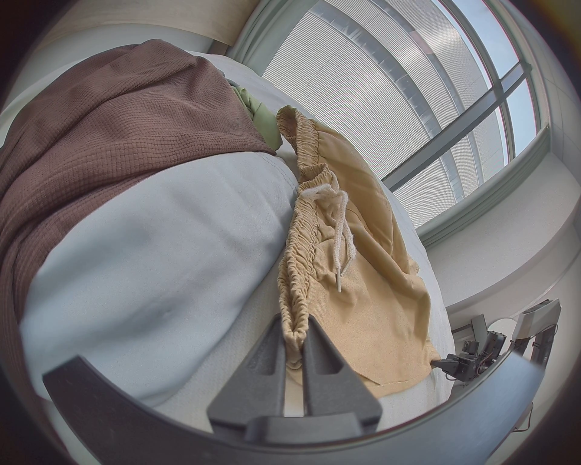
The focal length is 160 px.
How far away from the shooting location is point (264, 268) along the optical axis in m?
0.112

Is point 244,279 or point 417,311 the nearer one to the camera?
point 244,279

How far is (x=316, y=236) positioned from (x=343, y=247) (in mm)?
32

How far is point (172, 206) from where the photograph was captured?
62 millimetres

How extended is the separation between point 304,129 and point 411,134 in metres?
1.407

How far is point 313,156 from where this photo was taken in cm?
17.4

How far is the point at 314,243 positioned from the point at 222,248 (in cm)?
7.0

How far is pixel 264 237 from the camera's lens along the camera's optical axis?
113 millimetres

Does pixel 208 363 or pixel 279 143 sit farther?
pixel 279 143

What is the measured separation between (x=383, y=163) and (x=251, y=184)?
57.97 inches

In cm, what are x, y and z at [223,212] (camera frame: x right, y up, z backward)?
(-3.9, 1.2, -8.5)

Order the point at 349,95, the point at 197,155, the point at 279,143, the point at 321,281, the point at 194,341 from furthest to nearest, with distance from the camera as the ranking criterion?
the point at 349,95 > the point at 279,143 > the point at 321,281 > the point at 197,155 > the point at 194,341

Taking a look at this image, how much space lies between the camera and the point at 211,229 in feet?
0.253

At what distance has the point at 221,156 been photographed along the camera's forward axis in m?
0.100

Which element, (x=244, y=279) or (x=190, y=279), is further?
(x=244, y=279)

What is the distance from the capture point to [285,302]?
80 millimetres

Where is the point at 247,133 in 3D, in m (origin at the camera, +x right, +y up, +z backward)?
(-0.046, 0.106, -0.146)

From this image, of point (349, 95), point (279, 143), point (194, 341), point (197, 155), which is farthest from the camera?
point (349, 95)

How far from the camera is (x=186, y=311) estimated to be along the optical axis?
6.2 cm

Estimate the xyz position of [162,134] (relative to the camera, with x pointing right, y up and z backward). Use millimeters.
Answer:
(-79, 61, -69)

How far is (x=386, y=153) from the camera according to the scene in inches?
43.53

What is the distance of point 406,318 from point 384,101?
1320 mm

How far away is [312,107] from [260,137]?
1.071 meters
